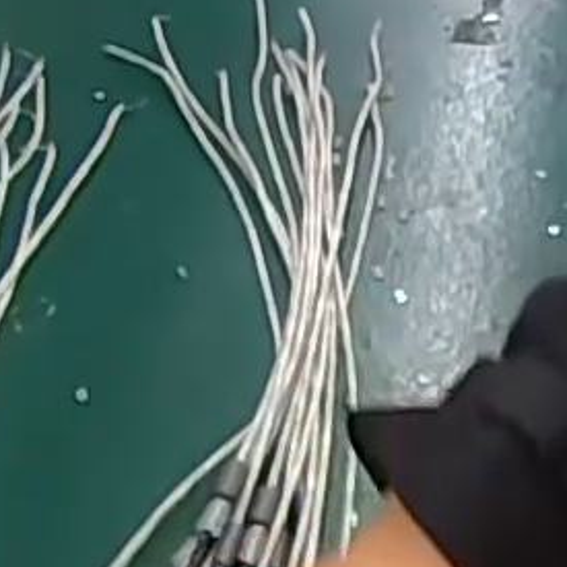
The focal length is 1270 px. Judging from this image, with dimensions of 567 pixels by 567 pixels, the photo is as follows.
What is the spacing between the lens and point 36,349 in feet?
2.233

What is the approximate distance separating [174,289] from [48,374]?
0.276 feet

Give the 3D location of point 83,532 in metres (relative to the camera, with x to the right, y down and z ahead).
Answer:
(-0.092, 0.115, 0.608)

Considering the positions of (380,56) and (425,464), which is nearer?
(425,464)

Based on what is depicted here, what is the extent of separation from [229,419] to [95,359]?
0.082 meters

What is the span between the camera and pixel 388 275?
70.0 centimetres

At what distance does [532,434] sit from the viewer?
36.4cm

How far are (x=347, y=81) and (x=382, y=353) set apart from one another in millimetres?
451

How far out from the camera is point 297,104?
31.50 inches

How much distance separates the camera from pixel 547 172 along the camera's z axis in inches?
29.40

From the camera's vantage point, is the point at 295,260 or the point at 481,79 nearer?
the point at 295,260

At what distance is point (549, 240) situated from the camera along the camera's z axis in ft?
2.345

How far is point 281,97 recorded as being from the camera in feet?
2.645

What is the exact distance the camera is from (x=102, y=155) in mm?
778

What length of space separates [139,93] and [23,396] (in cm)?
24.6

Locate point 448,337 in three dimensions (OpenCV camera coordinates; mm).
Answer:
(86, 28, 662)

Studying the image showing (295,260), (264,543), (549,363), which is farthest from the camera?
(295,260)

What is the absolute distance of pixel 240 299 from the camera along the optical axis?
0.698 m

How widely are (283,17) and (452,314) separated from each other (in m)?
0.455

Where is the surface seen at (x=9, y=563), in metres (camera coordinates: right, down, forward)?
(-0.125, 0.127, 0.600)

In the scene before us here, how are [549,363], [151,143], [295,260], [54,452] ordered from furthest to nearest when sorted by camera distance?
[151,143], [295,260], [54,452], [549,363]

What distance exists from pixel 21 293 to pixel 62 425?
9.5 centimetres

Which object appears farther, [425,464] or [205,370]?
[205,370]
